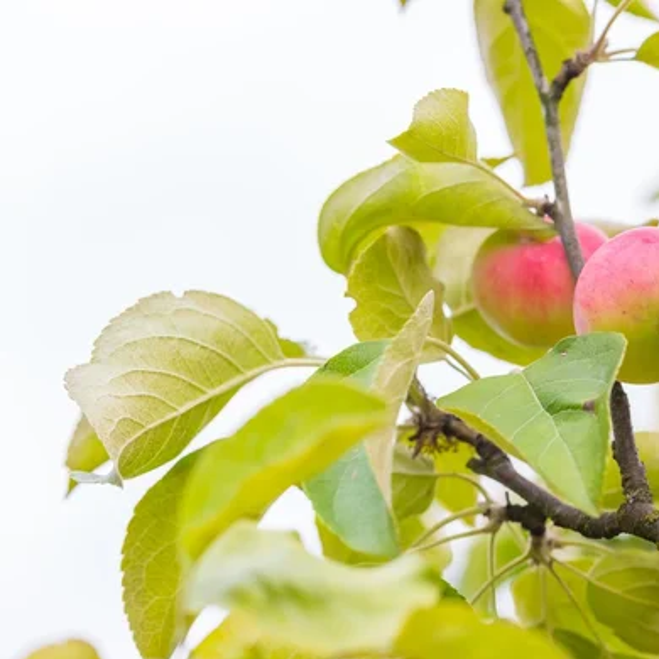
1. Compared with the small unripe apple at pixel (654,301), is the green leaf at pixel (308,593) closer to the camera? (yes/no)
yes
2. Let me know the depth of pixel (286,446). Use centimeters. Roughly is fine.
about 47 cm
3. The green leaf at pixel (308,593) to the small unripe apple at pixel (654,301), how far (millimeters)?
about 215 mm
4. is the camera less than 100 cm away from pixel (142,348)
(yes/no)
yes
